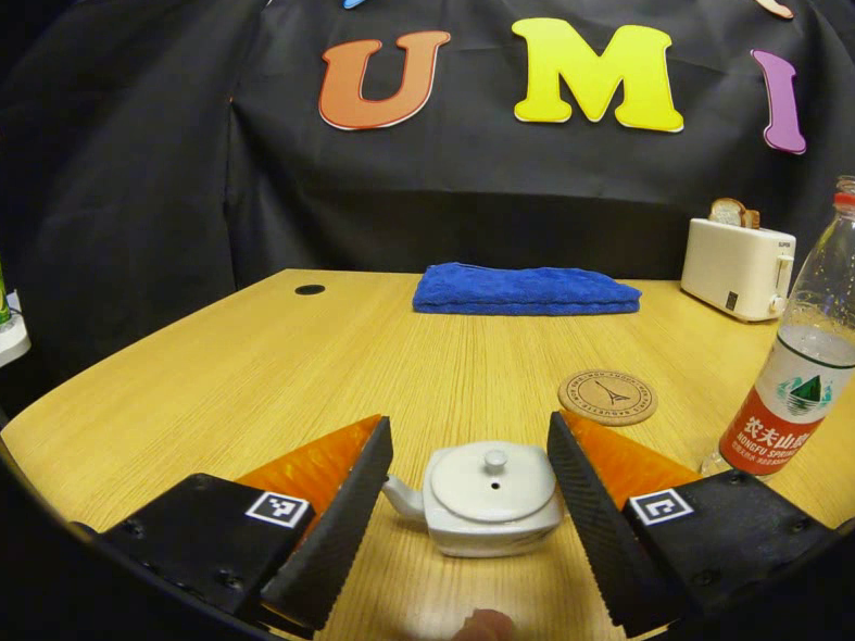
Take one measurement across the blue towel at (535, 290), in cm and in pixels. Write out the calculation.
True size ≈ 33.1 cm
Endpoints: (418, 287), (640, 293)
Size in pixels = √((640 − 418)² + (293 − 287)²) = 222 px
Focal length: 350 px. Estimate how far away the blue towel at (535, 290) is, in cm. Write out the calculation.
Depth = focal length × true size / size in pixels = 350 × 33.1 / 222 = 52.2 cm
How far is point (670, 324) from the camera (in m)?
0.42
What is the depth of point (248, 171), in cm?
68.4
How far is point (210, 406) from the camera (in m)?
0.22
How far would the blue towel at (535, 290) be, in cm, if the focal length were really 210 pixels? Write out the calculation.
Depth = focal length × true size / size in pixels = 210 × 33.1 / 222 = 31.3 cm
